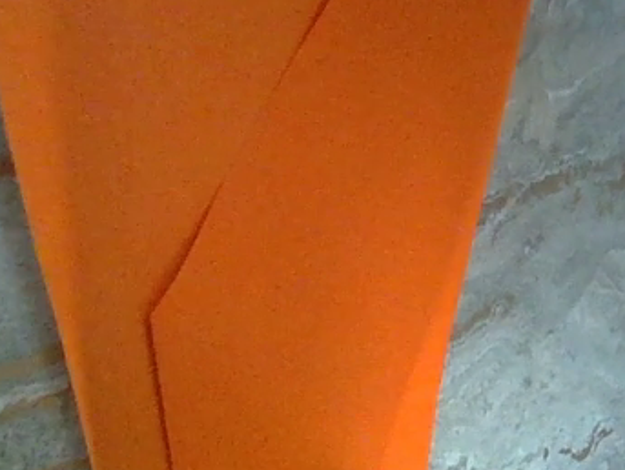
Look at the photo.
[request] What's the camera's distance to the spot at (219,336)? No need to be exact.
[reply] In this image, the depth of the spot at (219,336) is roughly 77 mm.
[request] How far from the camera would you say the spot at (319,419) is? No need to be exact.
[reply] From the viewpoint of this photo, the spot at (319,419) is 87 mm away.
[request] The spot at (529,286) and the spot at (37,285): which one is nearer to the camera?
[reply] Out of the spot at (529,286) and the spot at (37,285), closest to the camera is the spot at (37,285).
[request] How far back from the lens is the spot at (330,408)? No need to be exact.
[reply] From the viewpoint of this photo, the spot at (330,408) is 88 mm away.
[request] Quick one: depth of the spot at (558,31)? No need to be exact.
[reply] The spot at (558,31) has a depth from the camera of 110 mm.
